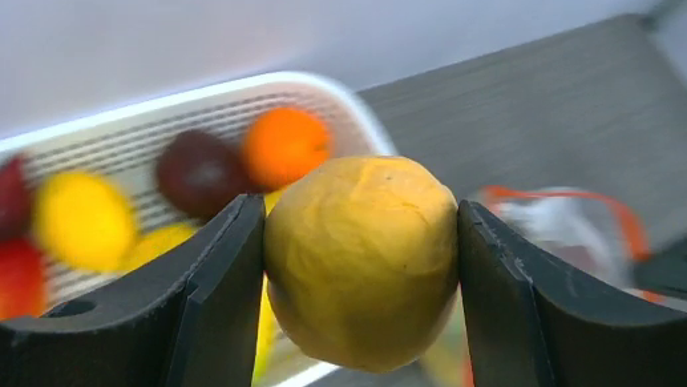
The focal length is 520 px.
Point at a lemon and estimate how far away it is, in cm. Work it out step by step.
Position in the image: (87, 228)
Edge pixels: (79, 269), (92, 174)
Apparent size = √((92 - 79)² + (269 - 174)²) = 96 px
True size ≈ 7.1 cm
Distance from the camera = focal length · true size / apparent size = 520 · 7.1 / 96 = 38.5 cm
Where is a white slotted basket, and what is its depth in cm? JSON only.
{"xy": [116, 142], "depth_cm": 42.1}
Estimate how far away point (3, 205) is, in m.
0.354
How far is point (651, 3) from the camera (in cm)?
75.7
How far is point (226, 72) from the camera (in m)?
0.427
